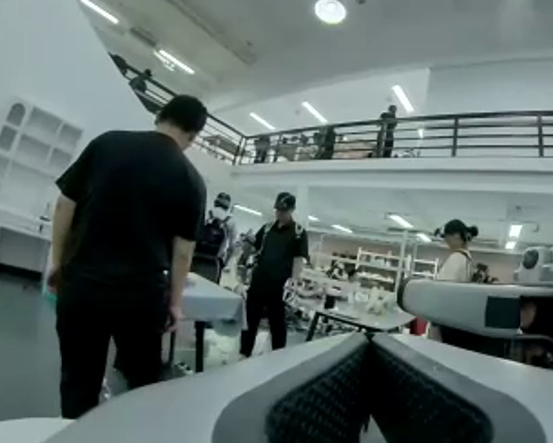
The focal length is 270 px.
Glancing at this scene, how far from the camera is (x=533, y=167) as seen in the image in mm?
2819

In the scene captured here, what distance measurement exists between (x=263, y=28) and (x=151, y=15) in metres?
3.599

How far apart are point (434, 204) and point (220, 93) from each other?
28.553 feet

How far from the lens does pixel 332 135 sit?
21.037 feet

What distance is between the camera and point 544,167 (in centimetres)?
270.2

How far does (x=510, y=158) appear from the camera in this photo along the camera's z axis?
3.079 metres

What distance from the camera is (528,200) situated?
3.271m

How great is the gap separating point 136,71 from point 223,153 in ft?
10.764

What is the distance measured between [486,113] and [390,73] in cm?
286.5

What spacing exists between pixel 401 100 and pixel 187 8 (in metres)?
6.653

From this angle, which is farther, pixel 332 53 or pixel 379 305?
pixel 332 53

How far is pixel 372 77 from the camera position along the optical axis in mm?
6382

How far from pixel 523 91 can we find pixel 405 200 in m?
3.236

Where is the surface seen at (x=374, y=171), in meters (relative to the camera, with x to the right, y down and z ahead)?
(1.780, -0.932, 4.802)

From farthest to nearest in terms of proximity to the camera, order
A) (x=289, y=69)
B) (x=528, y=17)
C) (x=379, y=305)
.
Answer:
(x=289, y=69)
(x=528, y=17)
(x=379, y=305)

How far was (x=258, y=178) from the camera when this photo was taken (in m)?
6.968

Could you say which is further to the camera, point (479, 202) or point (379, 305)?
point (479, 202)

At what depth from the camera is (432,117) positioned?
4.413m

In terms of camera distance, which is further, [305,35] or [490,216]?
[305,35]

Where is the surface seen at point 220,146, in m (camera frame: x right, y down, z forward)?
(-1.683, -2.148, 8.105)

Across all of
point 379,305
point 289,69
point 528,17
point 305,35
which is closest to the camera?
point 379,305

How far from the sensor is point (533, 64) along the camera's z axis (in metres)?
3.223

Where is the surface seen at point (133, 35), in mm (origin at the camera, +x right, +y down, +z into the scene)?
(-4986, -5706, 7896)
